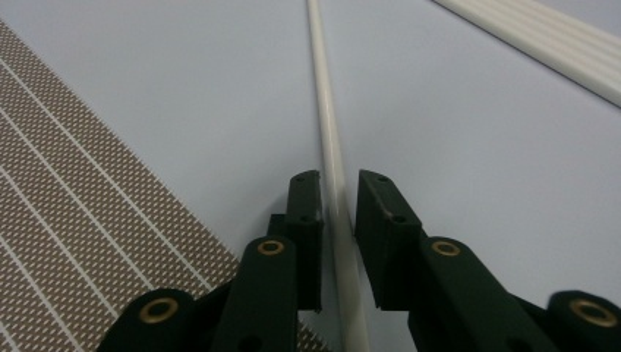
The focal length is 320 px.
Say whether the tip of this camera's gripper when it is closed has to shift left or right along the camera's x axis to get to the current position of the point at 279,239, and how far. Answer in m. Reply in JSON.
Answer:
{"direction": "left", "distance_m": 0.017}

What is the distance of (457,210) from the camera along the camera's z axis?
0.377 ft

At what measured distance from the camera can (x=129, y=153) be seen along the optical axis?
0.409ft

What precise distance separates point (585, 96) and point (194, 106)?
0.167m

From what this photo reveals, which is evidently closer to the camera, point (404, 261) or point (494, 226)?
point (404, 261)

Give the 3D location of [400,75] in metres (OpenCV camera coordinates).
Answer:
(0.040, -0.045, 0.141)

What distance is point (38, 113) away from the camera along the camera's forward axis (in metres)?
0.132

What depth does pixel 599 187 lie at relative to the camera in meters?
0.118

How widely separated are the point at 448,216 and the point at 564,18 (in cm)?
12.0

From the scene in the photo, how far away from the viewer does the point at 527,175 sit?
0.120 meters

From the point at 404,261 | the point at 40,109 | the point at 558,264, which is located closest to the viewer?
the point at 404,261

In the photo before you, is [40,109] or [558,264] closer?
[558,264]

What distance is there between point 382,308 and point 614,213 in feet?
0.333

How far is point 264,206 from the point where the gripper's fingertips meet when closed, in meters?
0.027

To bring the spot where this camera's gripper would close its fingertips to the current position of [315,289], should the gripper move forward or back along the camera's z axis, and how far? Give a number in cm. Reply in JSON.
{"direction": "back", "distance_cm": 3.5}

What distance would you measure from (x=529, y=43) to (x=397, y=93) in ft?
0.220

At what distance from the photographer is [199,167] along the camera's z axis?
0.122 metres

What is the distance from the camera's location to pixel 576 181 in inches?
4.69

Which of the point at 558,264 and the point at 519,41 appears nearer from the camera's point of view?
the point at 558,264

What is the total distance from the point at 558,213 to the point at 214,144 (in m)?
0.131

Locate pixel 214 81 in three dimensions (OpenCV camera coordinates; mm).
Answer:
(-42, -42, 140)

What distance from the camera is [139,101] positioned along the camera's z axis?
13.6 cm

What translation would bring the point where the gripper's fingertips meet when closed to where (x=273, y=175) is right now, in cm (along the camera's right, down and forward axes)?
(-2.4, -0.8, 0.7)

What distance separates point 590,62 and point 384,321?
14.4 cm

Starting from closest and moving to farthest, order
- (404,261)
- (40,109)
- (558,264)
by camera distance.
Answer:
(404,261), (558,264), (40,109)

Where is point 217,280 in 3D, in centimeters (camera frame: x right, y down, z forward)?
(-3.1, 3.4, 10.4)

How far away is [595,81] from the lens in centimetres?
13.5
